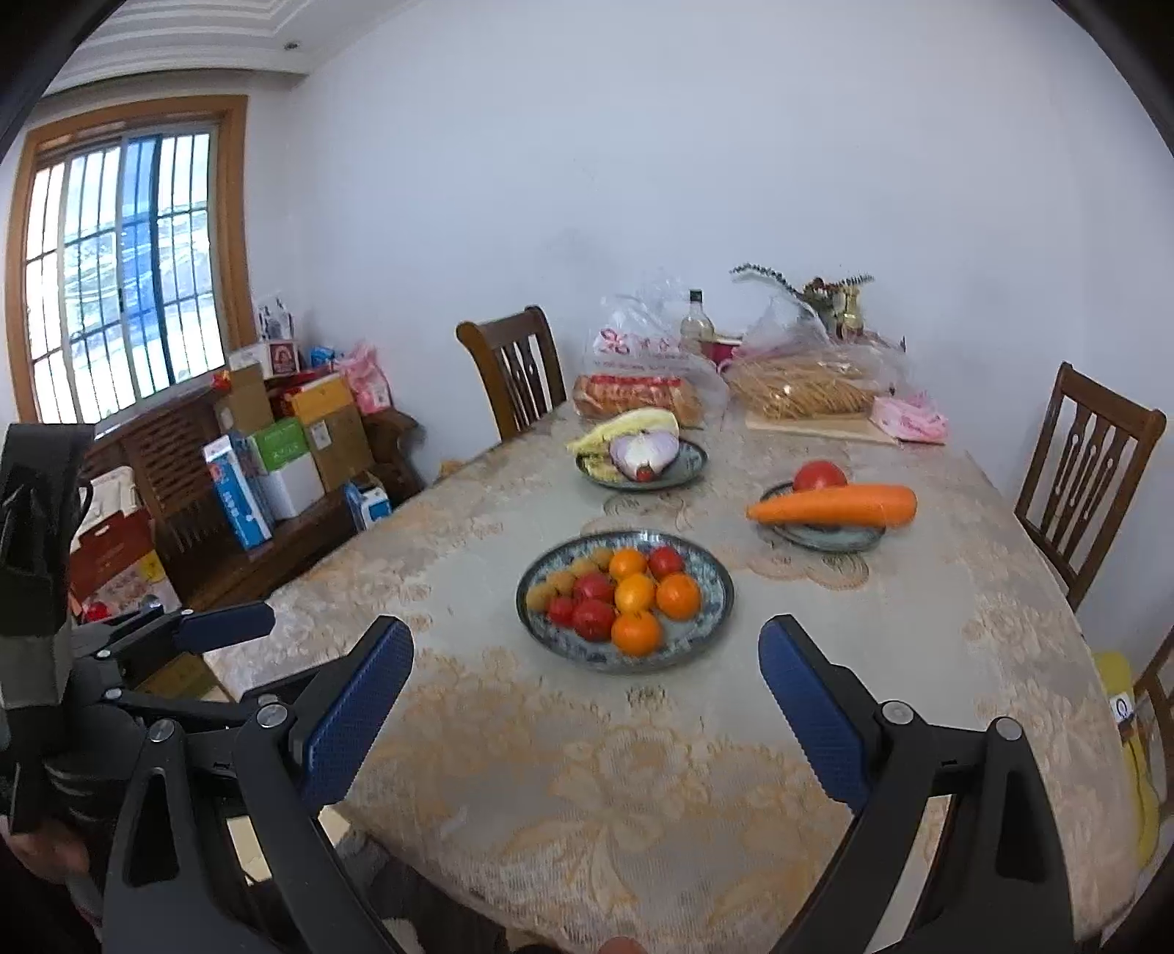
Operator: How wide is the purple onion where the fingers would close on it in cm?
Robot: Approx. 8.3 cm.
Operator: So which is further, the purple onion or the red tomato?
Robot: The purple onion.
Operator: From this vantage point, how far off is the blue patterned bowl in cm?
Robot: Approx. 32.2 cm.
